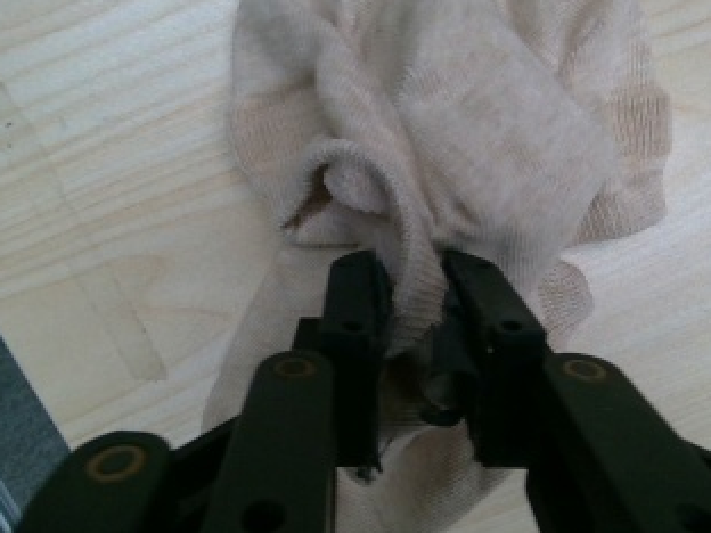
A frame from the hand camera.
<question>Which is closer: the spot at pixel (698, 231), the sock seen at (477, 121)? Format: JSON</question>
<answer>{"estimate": "sock seen at (477, 121)"}</answer>
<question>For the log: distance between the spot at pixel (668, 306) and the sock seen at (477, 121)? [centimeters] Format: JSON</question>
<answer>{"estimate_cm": 8.6}</answer>
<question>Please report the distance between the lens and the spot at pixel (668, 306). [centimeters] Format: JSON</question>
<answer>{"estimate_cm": 13.7}</answer>
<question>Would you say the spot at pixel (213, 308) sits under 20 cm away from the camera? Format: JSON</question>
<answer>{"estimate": true}</answer>
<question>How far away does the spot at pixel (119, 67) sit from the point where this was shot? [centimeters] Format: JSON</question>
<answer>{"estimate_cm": 12.3}</answer>
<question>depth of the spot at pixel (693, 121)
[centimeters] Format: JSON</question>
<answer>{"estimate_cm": 12.7}</answer>
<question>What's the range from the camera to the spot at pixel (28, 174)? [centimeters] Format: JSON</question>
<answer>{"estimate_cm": 12.8}</answer>
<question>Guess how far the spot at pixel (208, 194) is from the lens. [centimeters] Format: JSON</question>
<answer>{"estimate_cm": 12.9}</answer>
